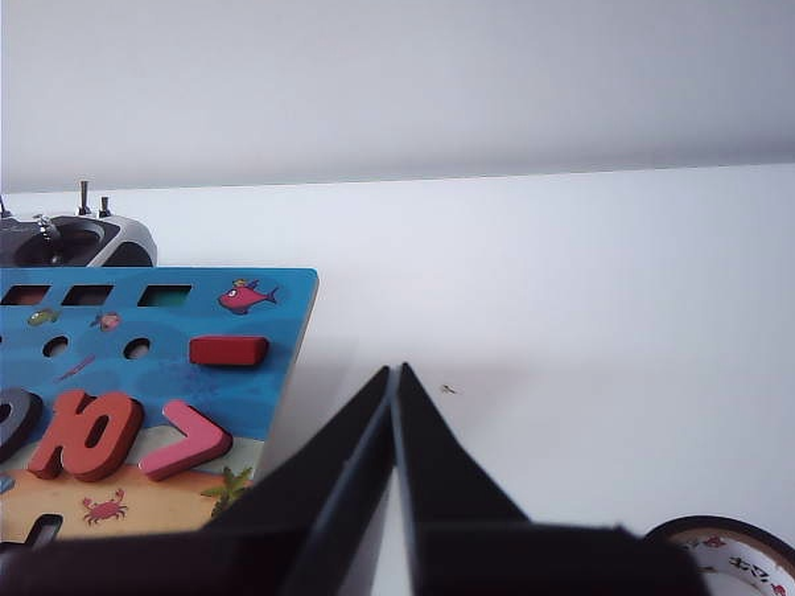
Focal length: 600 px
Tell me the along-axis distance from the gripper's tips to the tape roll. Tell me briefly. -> The tape roll is 3.7 cm ahead.
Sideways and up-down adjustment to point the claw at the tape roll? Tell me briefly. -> Needs 11.1 cm to the right and 9.3 cm down to point at the tape roll.
